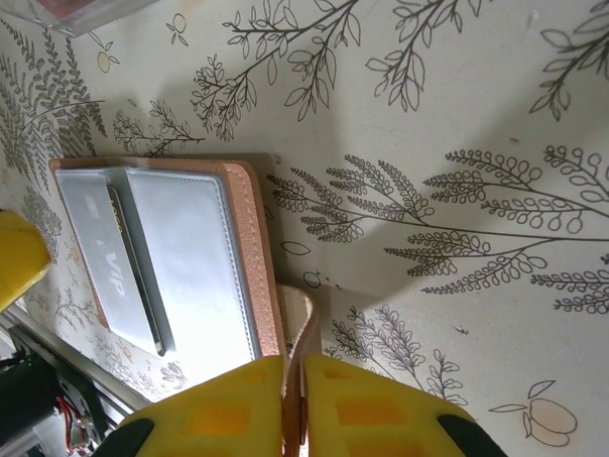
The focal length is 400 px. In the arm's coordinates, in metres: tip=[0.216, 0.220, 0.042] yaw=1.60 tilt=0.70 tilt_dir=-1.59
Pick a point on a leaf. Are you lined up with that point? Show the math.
Leaf: pixel (538, 387)
Going straight down, the gripper lands at: (363, 310)
Error right in the image ≈ 0.046 m
Error up in the image ≈ -0.002 m
Image right, in the arm's axes = (cos(yaw), sin(yaw)) = (cos(1.60), sin(1.60)) = (-0.029, 1.000)
Image up, in the arm's axes = (-sin(yaw), cos(yaw)) = (-1.000, -0.029)
Move = error right · image right + error up · image up = 0.046 · (-0.029, 1.000) + (-0.002) · (-1.000, -0.029) = (0.001, 0.046) m
Target = tip + move = (0.216, 0.220) + (0.001, 0.046) = (0.217, 0.266) m
Length of the move = √(0.001² + 0.046²) = 0.046 m
Lined up (within 0.02 m)? 0.046 ≥ 0.02, so no
